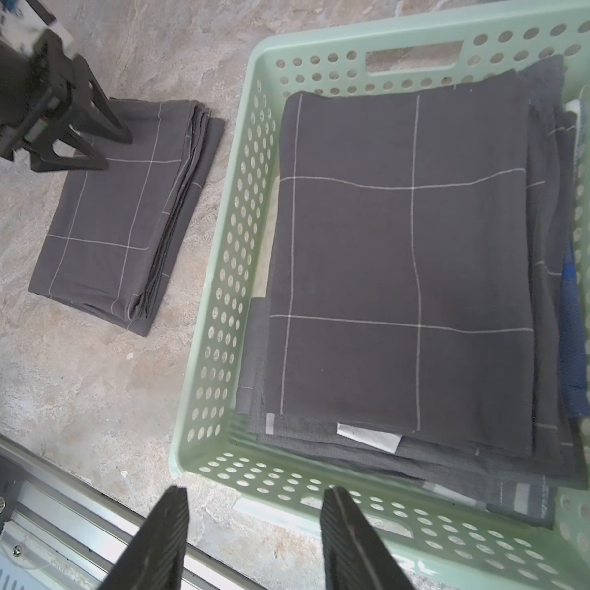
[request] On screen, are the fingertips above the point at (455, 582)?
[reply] yes
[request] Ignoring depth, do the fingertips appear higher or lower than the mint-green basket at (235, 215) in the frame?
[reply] lower
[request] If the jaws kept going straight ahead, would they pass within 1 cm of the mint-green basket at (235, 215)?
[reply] no
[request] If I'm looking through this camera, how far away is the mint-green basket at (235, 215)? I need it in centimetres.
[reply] 27.4 cm
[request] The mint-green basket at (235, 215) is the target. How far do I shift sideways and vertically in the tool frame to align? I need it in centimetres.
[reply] left 2.0 cm / up 2.8 cm
